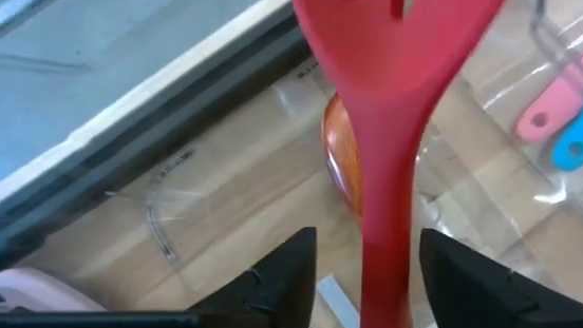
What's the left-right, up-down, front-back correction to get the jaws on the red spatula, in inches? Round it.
right by 0; up by 2; back by 0
